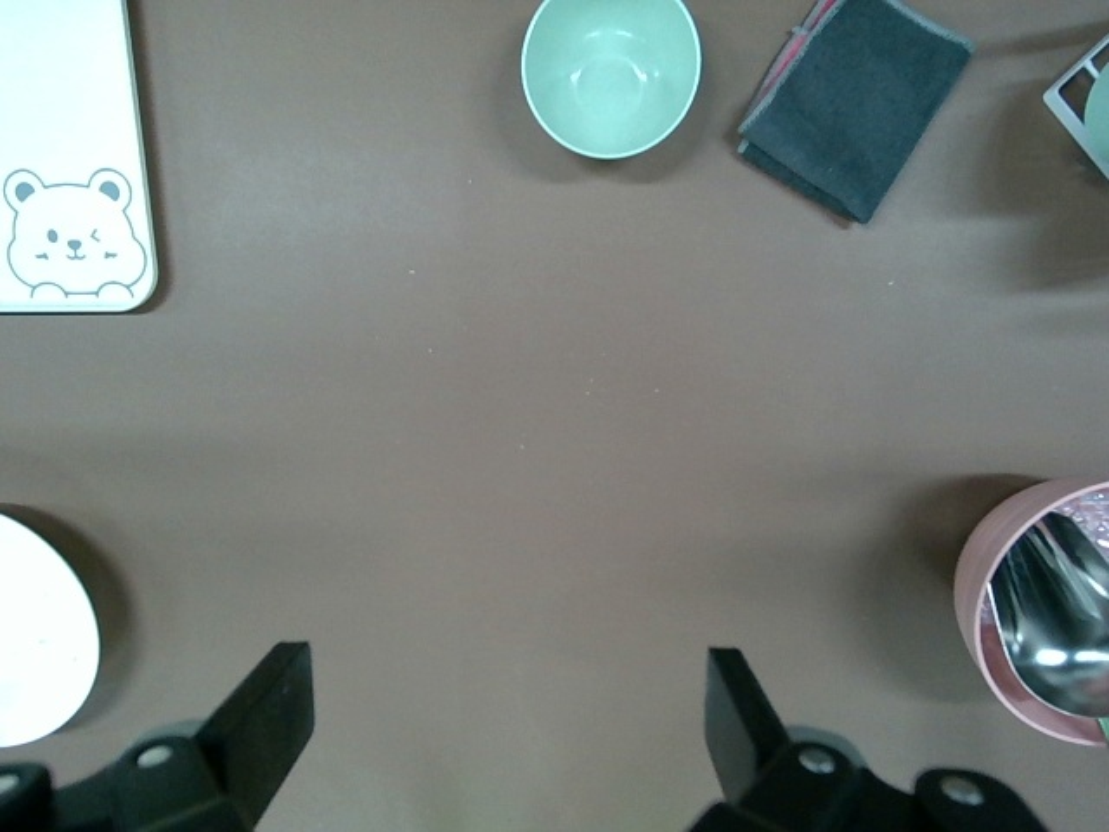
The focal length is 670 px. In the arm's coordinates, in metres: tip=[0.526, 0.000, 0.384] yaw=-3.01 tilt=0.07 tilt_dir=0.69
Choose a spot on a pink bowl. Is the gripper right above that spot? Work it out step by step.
Pink bowl: at (1002, 527)
Where the gripper would land: (570, 419)
Gap right in the image ≈ 0.307 m
Gap up in the image ≈ -0.067 m
Image right, in the arm's axes = (cos(yaw), sin(yaw)) = (cos(-3.01), sin(-3.01)) = (-0.991, -0.131)
Image up, in the arm's axes = (-sin(yaw), cos(yaw)) = (0.131, -0.991)
Move = gap right * image right + gap up * image up = 0.307 * (-0.991, -0.131) + (-0.067) * (0.131, -0.991) = (-0.313, 0.026) m
Goal = tip + move = (0.526, 0.000) + (-0.313, 0.026) = (0.213, 0.026) m
Length of the move = sqrt((-0.313)^2 + 0.026^2) = 0.314 m
Lined up (within 0.02 m)? 0.314 >= 0.02, so no
